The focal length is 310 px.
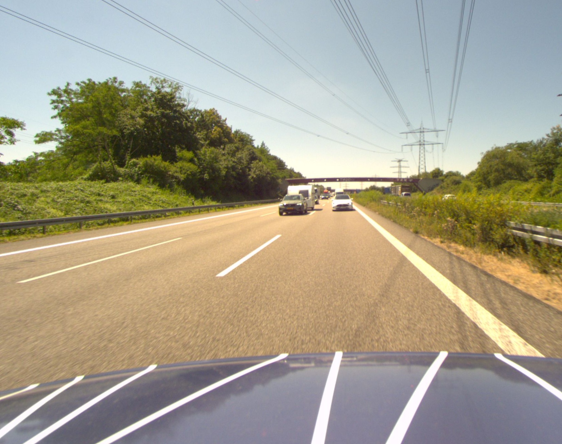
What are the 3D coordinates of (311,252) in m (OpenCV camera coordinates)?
(0.96, 0.85, 8.92)

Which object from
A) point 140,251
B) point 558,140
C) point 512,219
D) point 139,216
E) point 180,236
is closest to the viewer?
point 512,219

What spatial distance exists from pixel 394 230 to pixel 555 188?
34.1 metres

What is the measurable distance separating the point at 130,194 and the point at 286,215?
14915 millimetres

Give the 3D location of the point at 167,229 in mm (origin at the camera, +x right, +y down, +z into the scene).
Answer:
(-5770, 301, 18182)

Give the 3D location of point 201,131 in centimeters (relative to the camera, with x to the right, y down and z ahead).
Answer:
(-1215, -1476, 5225)

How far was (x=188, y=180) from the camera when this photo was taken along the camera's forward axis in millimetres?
39871

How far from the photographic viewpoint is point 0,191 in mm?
21425

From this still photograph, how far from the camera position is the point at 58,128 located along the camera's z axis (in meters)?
40.0

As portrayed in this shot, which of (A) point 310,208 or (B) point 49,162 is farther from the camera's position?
(B) point 49,162

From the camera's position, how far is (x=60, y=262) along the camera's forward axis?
32.2 ft

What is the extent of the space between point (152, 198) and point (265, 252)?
2567 centimetres

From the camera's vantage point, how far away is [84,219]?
18.5 metres

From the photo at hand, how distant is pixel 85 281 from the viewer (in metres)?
7.47

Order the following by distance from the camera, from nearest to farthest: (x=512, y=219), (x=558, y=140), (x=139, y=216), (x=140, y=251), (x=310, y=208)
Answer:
1. (x=512, y=219)
2. (x=140, y=251)
3. (x=139, y=216)
4. (x=310, y=208)
5. (x=558, y=140)

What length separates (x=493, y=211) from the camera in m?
7.48

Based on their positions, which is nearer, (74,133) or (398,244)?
(398,244)

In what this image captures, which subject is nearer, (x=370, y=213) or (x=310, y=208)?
(x=370, y=213)

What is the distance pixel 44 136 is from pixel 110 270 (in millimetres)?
40758

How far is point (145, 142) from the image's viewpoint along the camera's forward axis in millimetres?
43479

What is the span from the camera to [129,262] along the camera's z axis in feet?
30.2

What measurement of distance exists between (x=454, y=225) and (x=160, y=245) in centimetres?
1024

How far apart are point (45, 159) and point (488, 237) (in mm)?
47426
